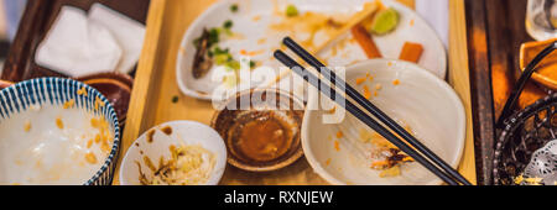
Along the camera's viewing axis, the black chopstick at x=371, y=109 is 24.2 in out.
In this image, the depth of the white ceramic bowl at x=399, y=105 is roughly 27.4 in.
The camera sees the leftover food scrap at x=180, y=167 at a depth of 26.7 in.
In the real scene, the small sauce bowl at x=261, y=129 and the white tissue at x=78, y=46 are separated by 10.6 in, point to point.
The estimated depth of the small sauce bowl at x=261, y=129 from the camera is 28.0 in.
